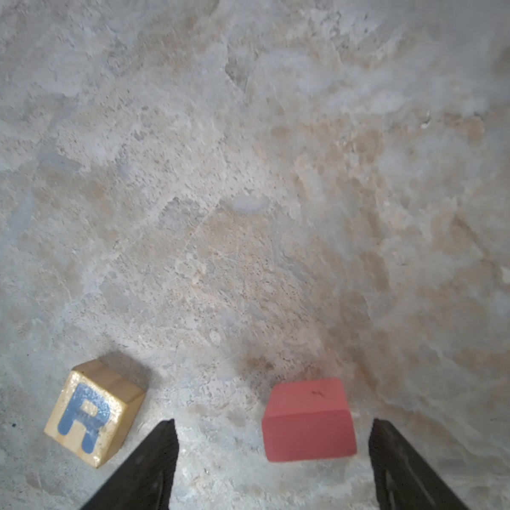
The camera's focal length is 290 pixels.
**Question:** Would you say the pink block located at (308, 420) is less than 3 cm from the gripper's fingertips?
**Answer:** yes

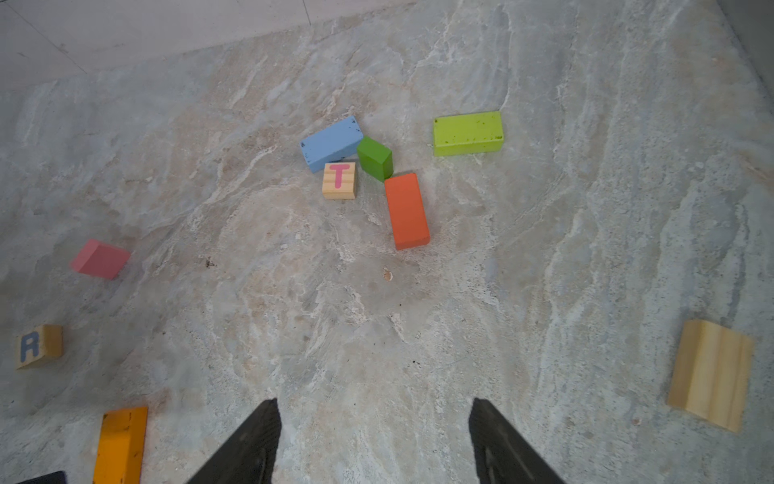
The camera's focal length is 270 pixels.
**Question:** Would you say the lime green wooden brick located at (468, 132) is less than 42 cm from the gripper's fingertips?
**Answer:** yes

